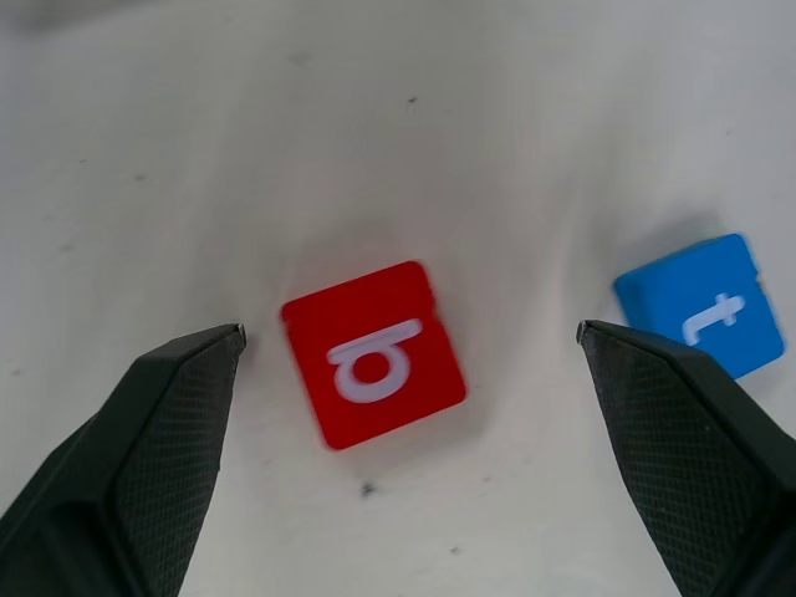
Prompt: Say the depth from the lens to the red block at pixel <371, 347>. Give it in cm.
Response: The red block at pixel <371, 347> lies at roughly 9.9 centimetres from the camera.

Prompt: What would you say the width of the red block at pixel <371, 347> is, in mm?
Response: From the image, the width of the red block at pixel <371, 347> is estimated at 30 millimetres.

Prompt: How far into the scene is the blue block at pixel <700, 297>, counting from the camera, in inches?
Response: From the lens, the blue block at pixel <700, 297> is about 4.4 inches away.

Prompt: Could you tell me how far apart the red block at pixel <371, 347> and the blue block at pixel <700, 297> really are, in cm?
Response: Taking depth into account, the red block at pixel <371, 347> and the blue block at pixel <700, 297> are 7.7 centimetres apart.

